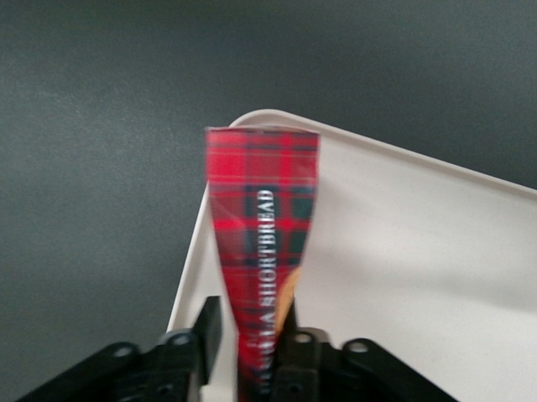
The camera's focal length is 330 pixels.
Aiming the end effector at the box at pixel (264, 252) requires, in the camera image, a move up.
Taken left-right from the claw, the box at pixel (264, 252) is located 10mm right.
